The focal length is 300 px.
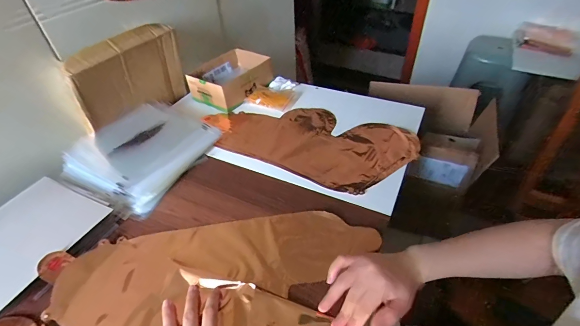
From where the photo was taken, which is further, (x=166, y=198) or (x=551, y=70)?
(x=551, y=70)

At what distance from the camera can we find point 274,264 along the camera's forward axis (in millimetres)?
437

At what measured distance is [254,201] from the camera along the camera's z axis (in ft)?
1.72

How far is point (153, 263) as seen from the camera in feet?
1.46

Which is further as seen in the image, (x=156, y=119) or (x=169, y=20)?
(x=169, y=20)

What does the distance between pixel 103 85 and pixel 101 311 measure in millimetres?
415

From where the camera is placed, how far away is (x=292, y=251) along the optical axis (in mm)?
453

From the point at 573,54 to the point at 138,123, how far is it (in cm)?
254.9

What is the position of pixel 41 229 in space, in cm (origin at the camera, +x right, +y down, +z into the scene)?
(-38.5, 10.3, 47.1)

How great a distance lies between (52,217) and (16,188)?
9.55 inches

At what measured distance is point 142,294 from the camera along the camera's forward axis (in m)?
0.41

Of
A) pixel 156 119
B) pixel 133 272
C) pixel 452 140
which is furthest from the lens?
pixel 452 140

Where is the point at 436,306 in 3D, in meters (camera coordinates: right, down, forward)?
(0.268, 0.263, 0.555)

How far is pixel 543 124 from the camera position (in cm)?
85.0

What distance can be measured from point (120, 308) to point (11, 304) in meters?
0.15

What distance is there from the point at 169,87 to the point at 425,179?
69.6 centimetres

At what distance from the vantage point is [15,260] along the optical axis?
43.2 cm

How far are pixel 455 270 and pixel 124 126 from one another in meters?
0.66

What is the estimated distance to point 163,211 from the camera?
51.4 centimetres

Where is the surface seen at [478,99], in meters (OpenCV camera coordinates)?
(0.558, -0.187, 0.900)

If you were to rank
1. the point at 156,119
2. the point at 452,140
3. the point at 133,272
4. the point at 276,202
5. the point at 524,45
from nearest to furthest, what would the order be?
the point at 133,272 → the point at 276,202 → the point at 156,119 → the point at 452,140 → the point at 524,45

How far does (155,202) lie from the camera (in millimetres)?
522
